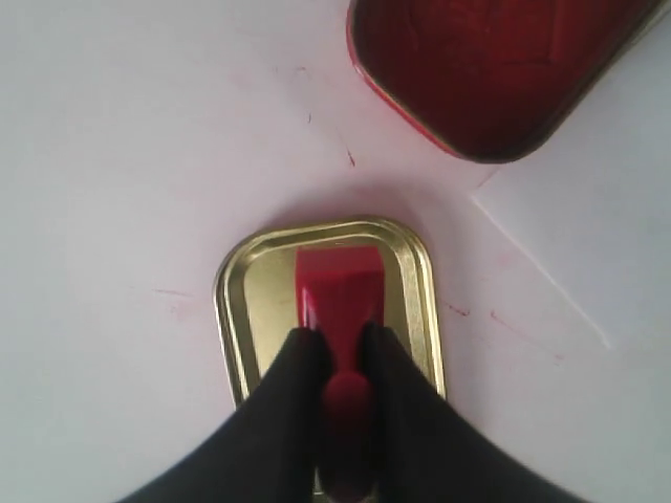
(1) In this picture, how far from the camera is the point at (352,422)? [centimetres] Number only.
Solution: 10
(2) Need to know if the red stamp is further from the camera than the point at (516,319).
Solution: no
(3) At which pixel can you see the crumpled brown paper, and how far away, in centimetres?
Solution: crumpled brown paper not found
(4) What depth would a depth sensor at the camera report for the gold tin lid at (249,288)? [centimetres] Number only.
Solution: 21
